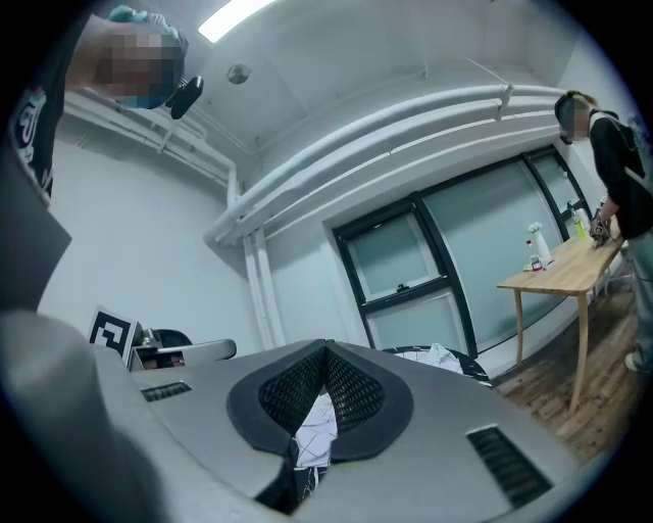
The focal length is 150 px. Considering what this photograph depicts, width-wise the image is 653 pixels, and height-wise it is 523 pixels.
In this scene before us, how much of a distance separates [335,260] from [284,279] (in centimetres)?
55.4

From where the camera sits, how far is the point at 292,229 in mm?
1512

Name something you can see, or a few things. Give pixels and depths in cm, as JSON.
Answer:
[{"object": "cloth", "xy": [441, 355], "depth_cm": 37.9}]

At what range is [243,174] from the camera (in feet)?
5.981

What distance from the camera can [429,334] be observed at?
1.195m

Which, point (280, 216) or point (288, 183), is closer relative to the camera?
point (288, 183)

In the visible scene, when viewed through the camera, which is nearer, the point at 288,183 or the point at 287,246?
the point at 288,183

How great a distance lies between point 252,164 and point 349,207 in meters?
1.465

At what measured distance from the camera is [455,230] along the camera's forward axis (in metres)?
1.185

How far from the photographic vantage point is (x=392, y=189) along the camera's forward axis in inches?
46.39

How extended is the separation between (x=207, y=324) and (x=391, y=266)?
69.25 inches

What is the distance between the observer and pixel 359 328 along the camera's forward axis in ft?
4.060

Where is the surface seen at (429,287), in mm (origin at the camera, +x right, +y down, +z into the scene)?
(908, 241, 1212)

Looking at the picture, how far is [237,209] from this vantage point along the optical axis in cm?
112.0

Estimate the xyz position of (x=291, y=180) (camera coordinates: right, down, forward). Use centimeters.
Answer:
(-28.5, -64.6, 114.4)

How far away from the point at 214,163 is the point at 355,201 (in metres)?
1.540

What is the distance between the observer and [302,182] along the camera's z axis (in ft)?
3.630
